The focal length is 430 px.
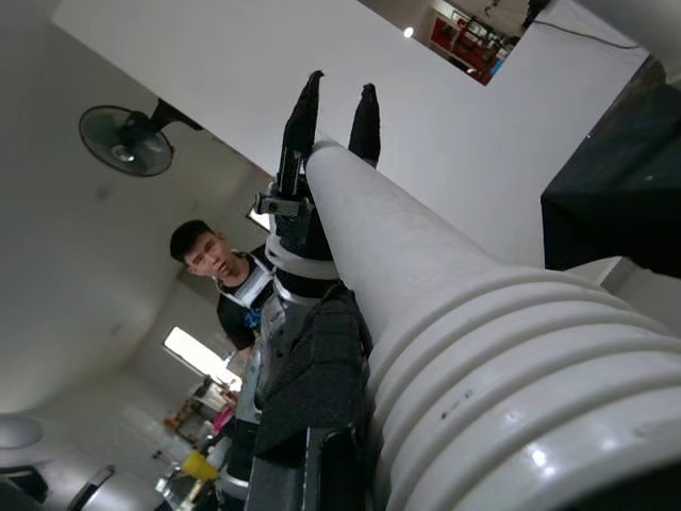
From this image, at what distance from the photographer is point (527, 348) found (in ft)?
0.217

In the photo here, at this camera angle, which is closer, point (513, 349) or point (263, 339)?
point (513, 349)

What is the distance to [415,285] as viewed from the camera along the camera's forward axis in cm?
8.1

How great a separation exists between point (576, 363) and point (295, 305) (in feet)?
0.773

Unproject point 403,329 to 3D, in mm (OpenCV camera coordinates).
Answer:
(10, 12, 70)

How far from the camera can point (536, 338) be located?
68mm

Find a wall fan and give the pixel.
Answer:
(128, 138)

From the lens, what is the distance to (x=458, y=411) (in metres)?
0.063

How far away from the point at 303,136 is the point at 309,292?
0.100 meters

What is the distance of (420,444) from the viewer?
64 mm

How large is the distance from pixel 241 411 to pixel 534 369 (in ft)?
1.041

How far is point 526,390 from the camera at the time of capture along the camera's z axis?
6.1 centimetres

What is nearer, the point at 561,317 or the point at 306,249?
the point at 561,317

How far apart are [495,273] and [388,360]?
0.076ft

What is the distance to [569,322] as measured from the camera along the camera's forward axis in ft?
0.229

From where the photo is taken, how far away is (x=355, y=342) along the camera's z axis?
76 mm

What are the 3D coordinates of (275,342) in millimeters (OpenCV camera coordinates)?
(-44, 59, 297)

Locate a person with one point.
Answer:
(229,272)
